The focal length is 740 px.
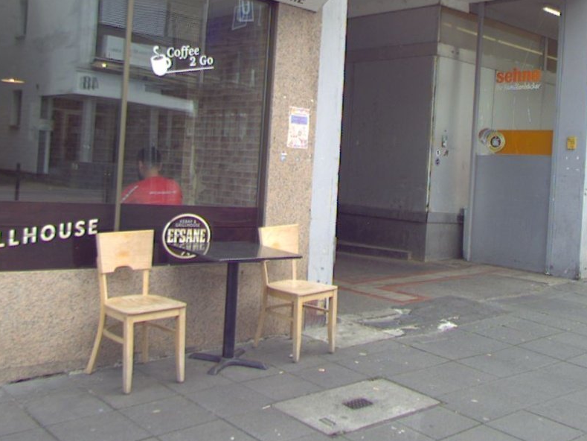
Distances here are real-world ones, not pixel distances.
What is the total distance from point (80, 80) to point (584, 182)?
5820 millimetres

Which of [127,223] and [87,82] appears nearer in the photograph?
[127,223]

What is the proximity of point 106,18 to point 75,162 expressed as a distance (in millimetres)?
1460

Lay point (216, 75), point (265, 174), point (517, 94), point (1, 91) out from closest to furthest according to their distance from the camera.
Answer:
point (265, 174) → point (216, 75) → point (1, 91) → point (517, 94)

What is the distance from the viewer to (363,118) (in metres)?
10.4

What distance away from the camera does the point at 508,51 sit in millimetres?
10678

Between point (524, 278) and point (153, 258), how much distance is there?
5.12 metres

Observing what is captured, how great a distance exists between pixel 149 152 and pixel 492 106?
20.5 ft

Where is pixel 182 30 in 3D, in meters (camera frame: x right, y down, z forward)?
(-0.93, -1.54, 6.12)

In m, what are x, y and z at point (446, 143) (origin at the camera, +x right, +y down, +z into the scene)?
(2.01, -0.99, 9.74)

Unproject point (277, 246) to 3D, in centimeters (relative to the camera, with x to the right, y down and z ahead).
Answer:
(-12, 18, 535)

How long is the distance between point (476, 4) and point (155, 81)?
522cm

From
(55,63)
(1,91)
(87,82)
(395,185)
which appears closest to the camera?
(87,82)

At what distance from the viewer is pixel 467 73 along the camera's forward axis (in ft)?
32.6

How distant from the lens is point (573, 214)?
8.82 metres

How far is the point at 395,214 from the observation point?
10.00 meters

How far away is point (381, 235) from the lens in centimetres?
1022

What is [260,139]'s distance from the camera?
554cm

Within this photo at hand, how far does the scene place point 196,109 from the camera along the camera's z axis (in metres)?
6.09

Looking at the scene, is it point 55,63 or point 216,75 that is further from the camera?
point 55,63

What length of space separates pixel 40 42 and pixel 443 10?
5.06 m

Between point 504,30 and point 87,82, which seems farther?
point 504,30

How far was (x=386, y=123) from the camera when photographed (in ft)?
33.2
